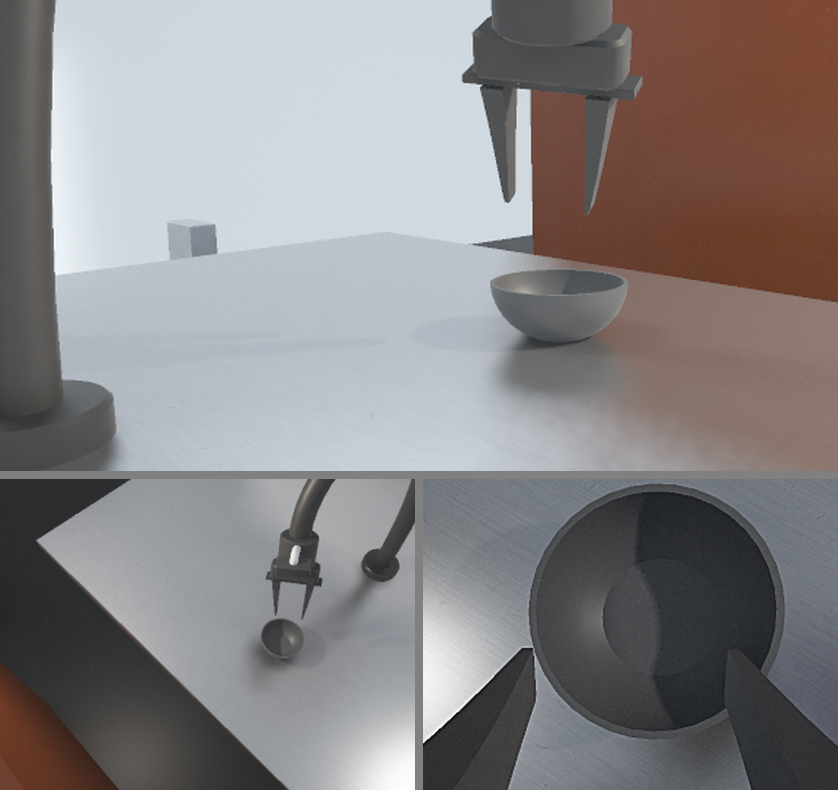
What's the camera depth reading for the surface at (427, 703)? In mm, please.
263 mm.
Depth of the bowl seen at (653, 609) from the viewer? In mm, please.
246 mm.
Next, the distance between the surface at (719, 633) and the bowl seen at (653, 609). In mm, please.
30 mm.
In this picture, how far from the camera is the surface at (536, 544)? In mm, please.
259 mm.
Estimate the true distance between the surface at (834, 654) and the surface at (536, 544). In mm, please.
140 mm.
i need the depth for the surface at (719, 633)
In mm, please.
241 mm.
